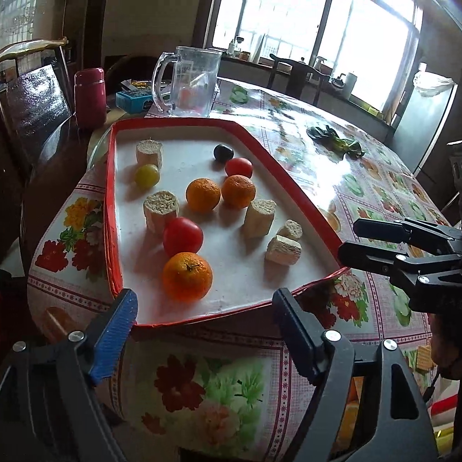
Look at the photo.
Looking at the picture, what's the actual width of the yellow tomato at [147, 175]? Answer in cm. Digits only.
2.9
Estimate how far from the lens the dark plum is. Answer in cm. Digits only.
28.0
I'd like the distance from the camera to the yellow tomato at [147, 175]. Answer in cm. Digits only.
22.2
Compare the depth of the red tomato at [182, 236] and the maroon flask. Which is farther?
maroon flask
Tell me the distance from the viewpoint to the floral-clothed table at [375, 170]. Answer in cm. Digits only.
43.5
